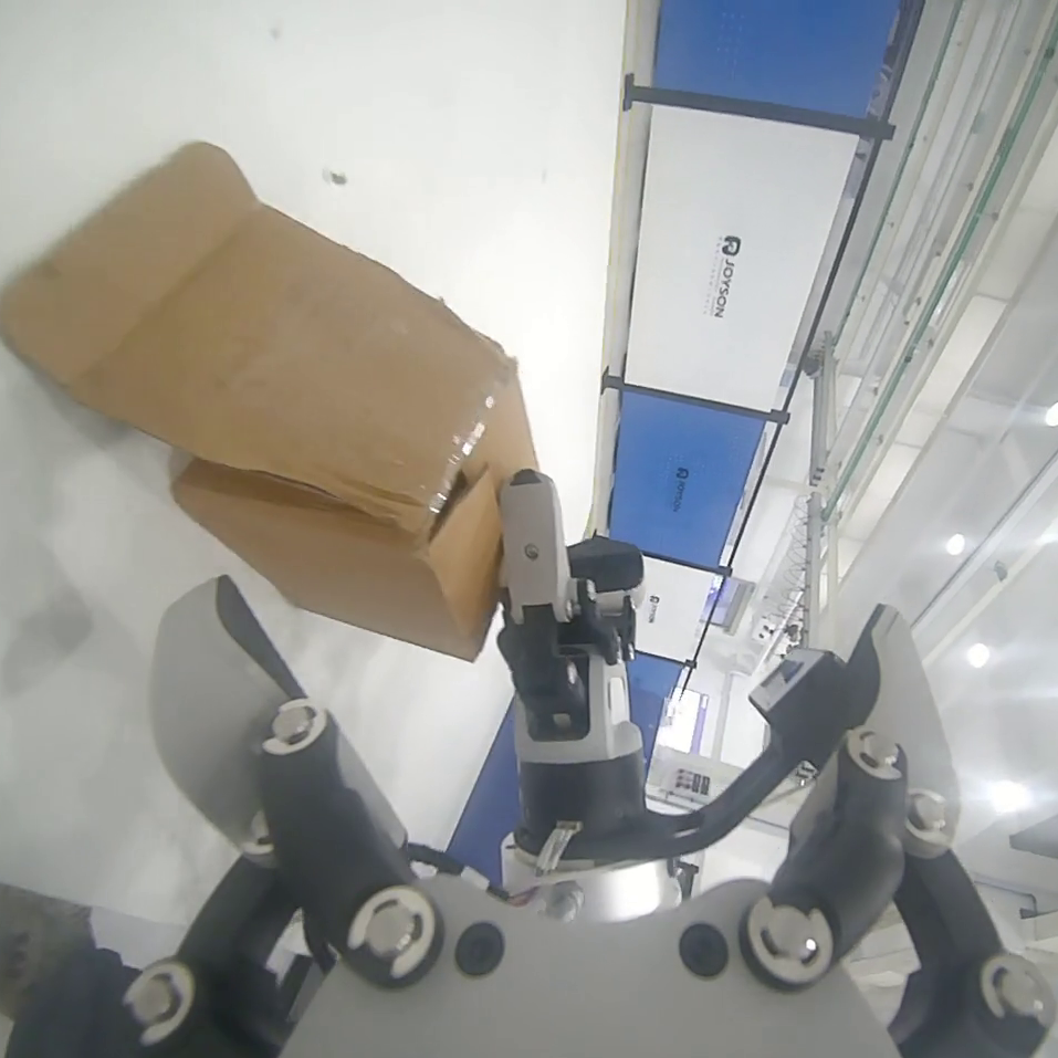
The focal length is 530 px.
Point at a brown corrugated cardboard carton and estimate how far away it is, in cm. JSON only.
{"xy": [352, 427], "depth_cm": 13.1}
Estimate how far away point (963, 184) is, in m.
4.132
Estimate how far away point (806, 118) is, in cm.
218.6
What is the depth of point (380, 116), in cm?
18.7
